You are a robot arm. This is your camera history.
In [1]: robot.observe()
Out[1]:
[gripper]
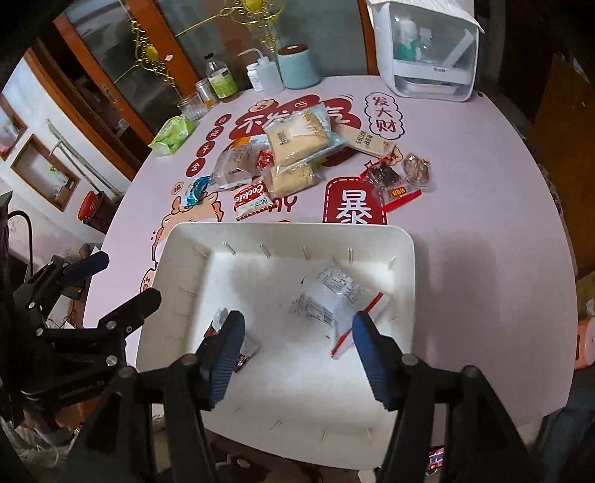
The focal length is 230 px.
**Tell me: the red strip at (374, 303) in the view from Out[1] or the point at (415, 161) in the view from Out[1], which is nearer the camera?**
the red strip at (374, 303) in the view from Out[1]

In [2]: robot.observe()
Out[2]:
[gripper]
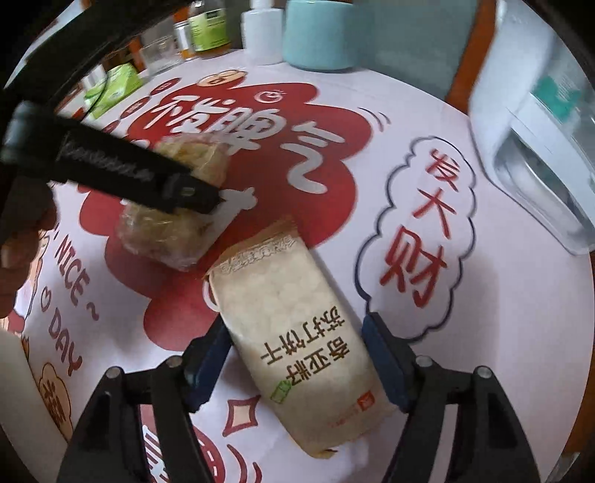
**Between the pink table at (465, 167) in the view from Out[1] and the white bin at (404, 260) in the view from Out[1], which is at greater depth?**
the pink table

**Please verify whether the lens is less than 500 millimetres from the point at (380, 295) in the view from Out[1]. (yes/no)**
yes

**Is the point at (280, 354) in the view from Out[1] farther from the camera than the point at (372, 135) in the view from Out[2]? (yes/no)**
yes

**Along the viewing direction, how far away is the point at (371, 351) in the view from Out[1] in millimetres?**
86 millimetres

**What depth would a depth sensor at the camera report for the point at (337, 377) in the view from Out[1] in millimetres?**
240 millimetres

